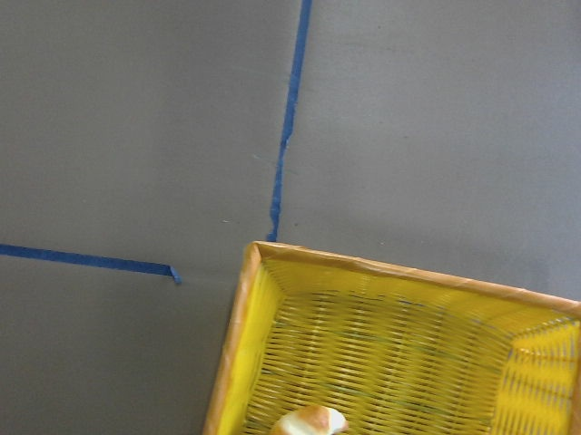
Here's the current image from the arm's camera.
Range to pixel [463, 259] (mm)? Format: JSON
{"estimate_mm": 399}
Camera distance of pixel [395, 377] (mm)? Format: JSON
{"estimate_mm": 373}
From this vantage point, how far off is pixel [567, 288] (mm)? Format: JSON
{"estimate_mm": 398}
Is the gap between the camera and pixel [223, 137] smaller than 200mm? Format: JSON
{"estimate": false}
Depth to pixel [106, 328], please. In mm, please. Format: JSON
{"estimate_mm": 384}
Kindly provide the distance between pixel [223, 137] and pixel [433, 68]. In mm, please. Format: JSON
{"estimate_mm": 221}
